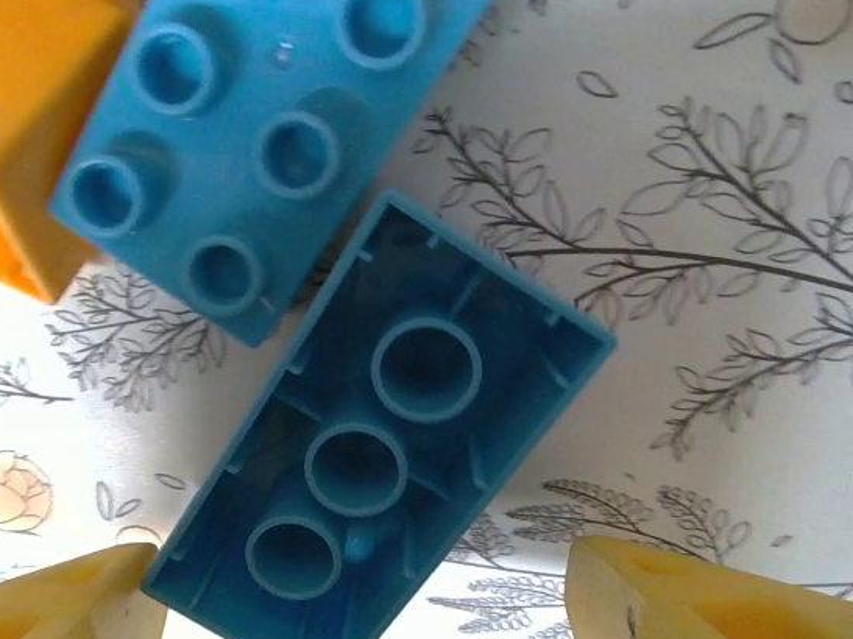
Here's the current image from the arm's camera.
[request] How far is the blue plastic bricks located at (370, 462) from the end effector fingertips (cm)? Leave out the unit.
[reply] 2.0
